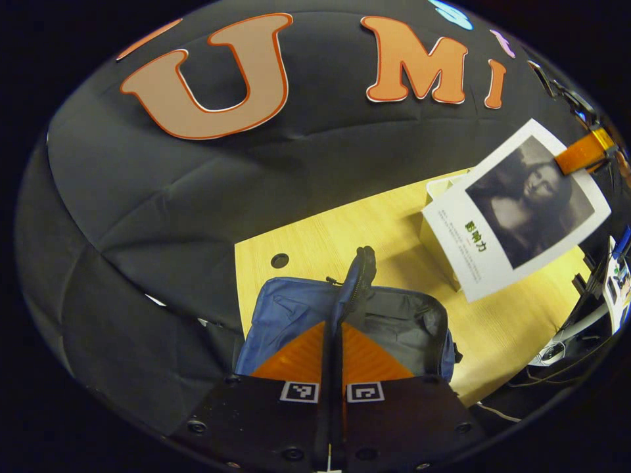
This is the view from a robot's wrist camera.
1. Under 200 millimeters from the camera, the blue schoolbag near 292,309? Return JSON.
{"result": false}
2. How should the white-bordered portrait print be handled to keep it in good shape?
hold it gently by the edge, without creasing it
3. How far away does point 332,224 sit from the point where this was shot in millimeters? Return JSON.
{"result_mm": 683}
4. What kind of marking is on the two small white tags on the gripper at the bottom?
black-and-white square codes
5. Which one is more in the foreground, the wooden table near 328,243 or point 339,127? Return JSON.
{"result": "point 339,127"}
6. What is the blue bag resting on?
a light wooden table
